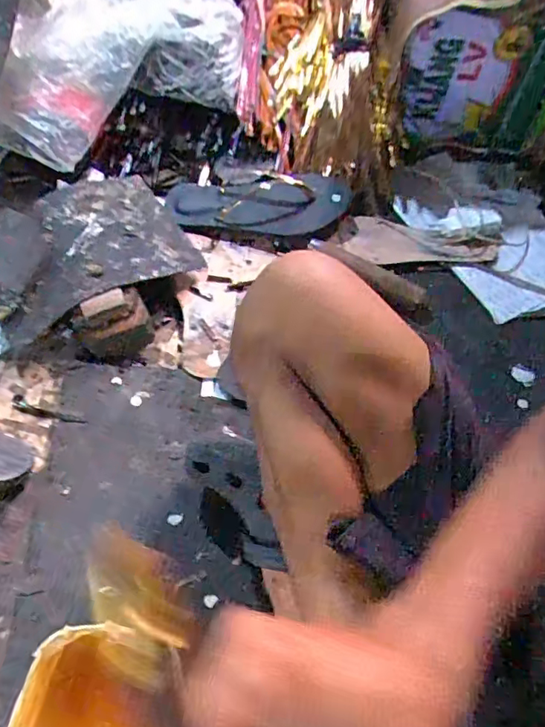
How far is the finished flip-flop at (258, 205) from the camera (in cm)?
76.1
